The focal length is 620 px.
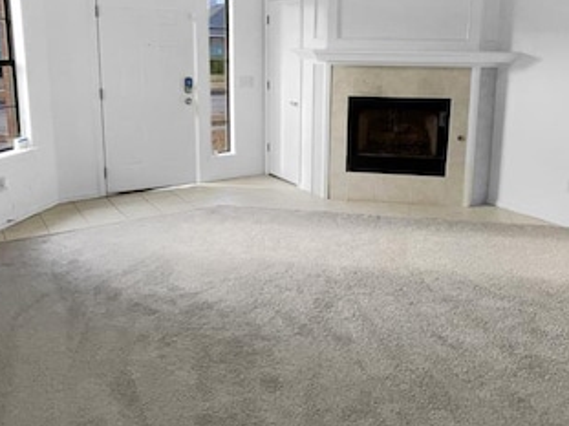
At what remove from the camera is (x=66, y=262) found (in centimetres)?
444

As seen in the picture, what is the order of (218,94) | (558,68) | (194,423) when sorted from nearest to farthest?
(194,423), (558,68), (218,94)

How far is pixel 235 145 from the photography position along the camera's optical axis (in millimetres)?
6967

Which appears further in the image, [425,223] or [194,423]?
[425,223]

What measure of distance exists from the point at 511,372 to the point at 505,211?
119 inches

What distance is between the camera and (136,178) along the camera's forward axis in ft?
20.8

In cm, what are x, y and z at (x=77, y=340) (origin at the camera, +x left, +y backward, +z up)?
(107, -335, -67)

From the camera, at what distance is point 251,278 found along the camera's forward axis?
4.13 meters

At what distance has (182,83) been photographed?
6302 millimetres

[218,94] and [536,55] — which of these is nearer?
[536,55]

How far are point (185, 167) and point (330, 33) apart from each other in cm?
209

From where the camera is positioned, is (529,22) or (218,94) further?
(218,94)

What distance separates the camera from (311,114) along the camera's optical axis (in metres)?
6.20

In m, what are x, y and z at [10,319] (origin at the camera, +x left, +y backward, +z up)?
(1.53, -3.61, -0.59)

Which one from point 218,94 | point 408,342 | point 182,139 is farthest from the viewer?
point 218,94

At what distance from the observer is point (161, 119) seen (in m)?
6.31

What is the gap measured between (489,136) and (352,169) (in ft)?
4.48

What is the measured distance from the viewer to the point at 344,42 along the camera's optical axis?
576 centimetres

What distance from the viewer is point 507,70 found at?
18.2ft

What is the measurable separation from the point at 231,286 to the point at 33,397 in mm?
1433

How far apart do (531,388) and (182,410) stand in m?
1.59

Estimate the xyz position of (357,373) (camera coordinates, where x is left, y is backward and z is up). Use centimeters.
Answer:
(-36, -299, -77)

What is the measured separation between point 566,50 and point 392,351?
330 cm
